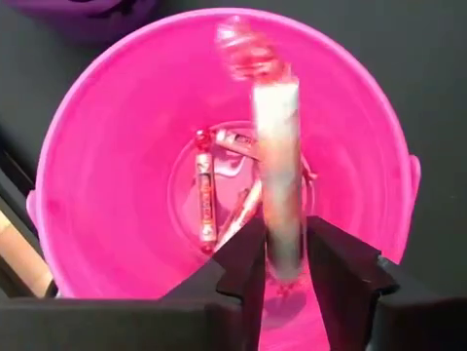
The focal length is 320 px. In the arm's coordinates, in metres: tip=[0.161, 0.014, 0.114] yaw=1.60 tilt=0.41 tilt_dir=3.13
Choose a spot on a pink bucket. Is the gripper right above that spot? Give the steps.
Pink bucket: at (116, 166)
Going straight down, the gripper lands at: (282, 233)
Offset right in the image ≈ -0.078 m
Offset up in the image ≈ 0.028 m
Image right, in the arm's axes = (cos(yaw), sin(yaw)) = (cos(1.60), sin(1.60)) = (-0.029, 1.000)
Image up, in the arm's axes = (-sin(yaw), cos(yaw)) = (-1.000, -0.029)
Move = offset right · image right + offset up · image up = -0.078 · (-0.029, 1.000) + 0.028 · (-1.000, -0.029) = (-0.026, -0.079) m
Target = tip + move = (0.161, 0.014) + (-0.026, -0.079) = (0.135, -0.065) m
Length of the move = √((-0.026)² + (-0.079)²) = 0.083 m
Lined up (within 0.02 m)? 0.083 ≥ 0.02, so no
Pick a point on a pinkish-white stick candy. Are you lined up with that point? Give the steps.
Pinkish-white stick candy: at (275, 146)
Going straight down, the gripper lands at: (282, 233)
Offset right in the image ≈ -0.004 m
Offset up in the image ≈ 0.027 m
Image right, in the arm's axes = (cos(yaw), sin(yaw)) = (cos(1.60), sin(1.60)) = (-0.029, 1.000)
Image up, in the arm's axes = (-sin(yaw), cos(yaw)) = (-1.000, -0.029)
Move = offset right · image right + offset up · image up = -0.004 · (-0.029, 1.000) + 0.027 · (-1.000, -0.029) = (-0.027, -0.005) m
Target = tip + move = (0.161, 0.014) + (-0.027, -0.005) = (0.134, 0.009) m
Length of the move = √((-0.027)² + (-0.005)²) = 0.027 m
Lined up (within 0.02 m)? 0.027 ≥ 0.02, so no
